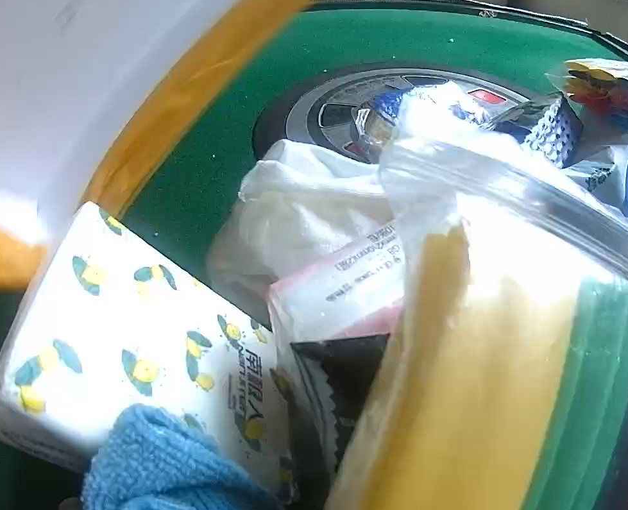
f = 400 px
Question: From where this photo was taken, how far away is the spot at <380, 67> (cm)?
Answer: About 32.0 cm from the camera.

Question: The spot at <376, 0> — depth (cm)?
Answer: 53.4 cm or so.

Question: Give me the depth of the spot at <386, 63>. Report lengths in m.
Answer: Its depth is about 0.328 m.

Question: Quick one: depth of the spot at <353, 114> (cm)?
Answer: About 25.6 cm.

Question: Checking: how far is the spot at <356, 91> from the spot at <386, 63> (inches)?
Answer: Just about 2.9 in.

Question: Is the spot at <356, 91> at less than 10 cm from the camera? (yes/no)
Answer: no

